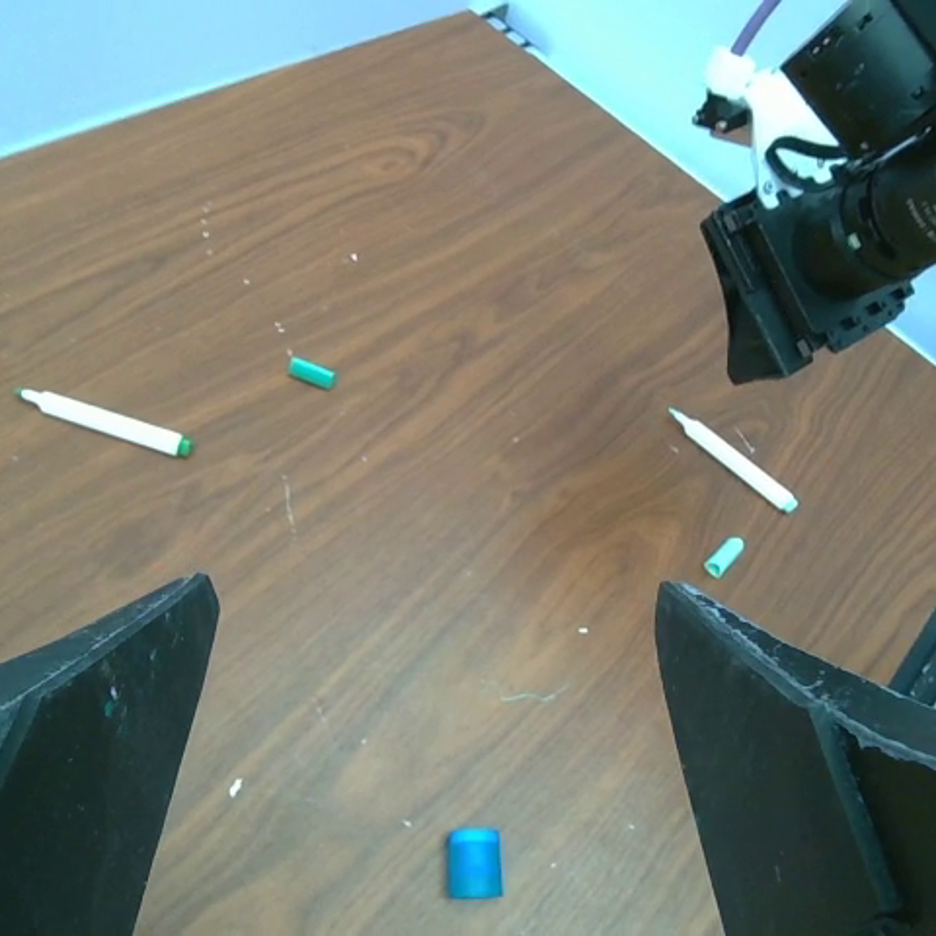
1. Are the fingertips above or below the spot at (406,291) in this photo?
below
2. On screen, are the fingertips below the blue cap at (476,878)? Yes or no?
no
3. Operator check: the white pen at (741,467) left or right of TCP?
right
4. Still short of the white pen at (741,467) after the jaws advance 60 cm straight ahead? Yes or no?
no
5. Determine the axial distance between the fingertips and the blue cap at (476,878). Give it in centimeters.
roughly 1.7 cm
